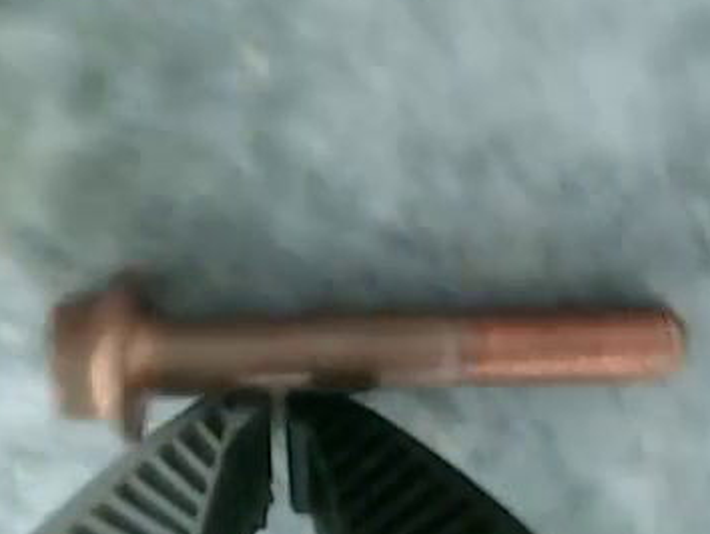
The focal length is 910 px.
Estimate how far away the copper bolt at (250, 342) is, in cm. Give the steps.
True span: about 7.3 cm
Opposite edges: (51, 365), (591, 303)
Span in the image = sqrt((591 - 51)^2 + (365 - 303)^2) = 544 px
Distance from the camera = focal length * true span / span in the image = 910 * 7.3 / 544 = 12.2 cm
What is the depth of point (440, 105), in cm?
11.3
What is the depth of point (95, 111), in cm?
11.2
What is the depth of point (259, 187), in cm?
11.8
